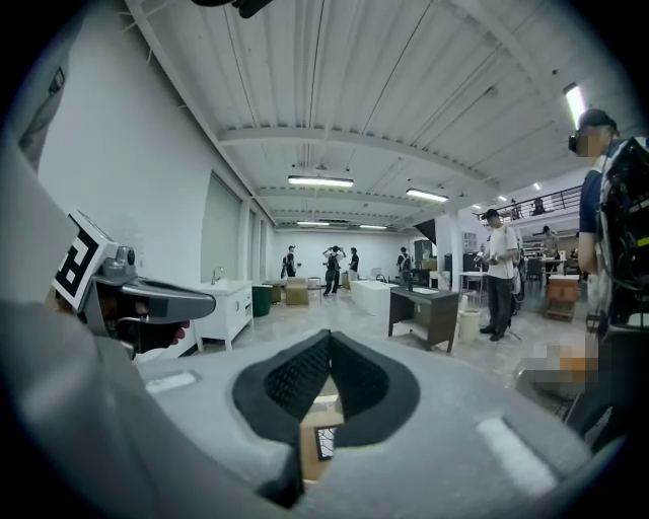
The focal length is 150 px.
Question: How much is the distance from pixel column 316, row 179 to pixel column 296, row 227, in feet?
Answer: Straight line: 9 ft.

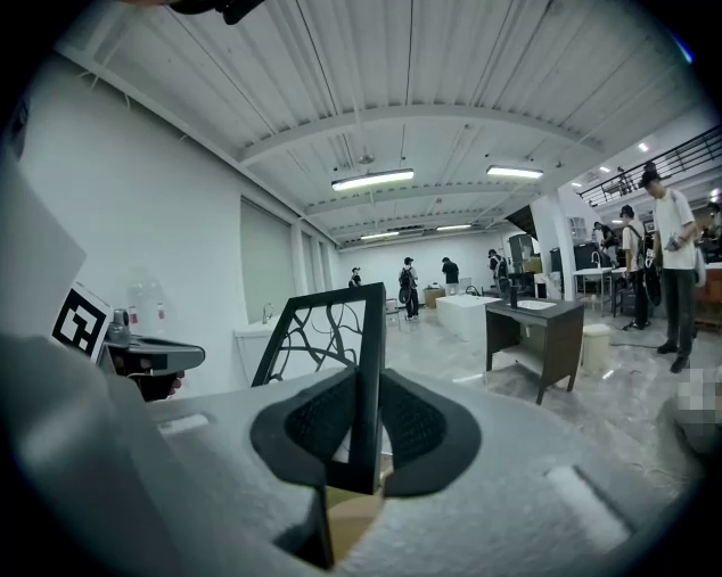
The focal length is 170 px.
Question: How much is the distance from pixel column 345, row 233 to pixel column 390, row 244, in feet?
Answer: Straight line: 4 ft.

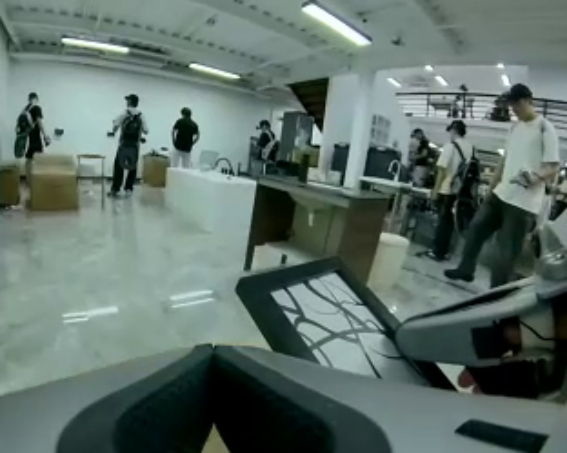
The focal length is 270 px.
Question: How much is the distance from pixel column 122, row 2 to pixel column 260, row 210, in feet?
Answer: Straight line: 12 ft.

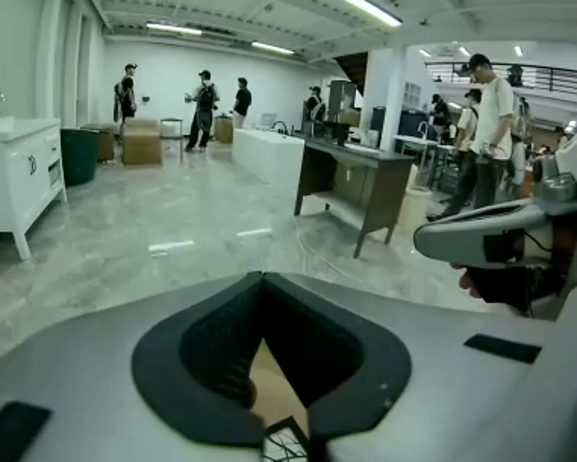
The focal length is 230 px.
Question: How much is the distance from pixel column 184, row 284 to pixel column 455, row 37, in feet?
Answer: Straight line: 16 ft.

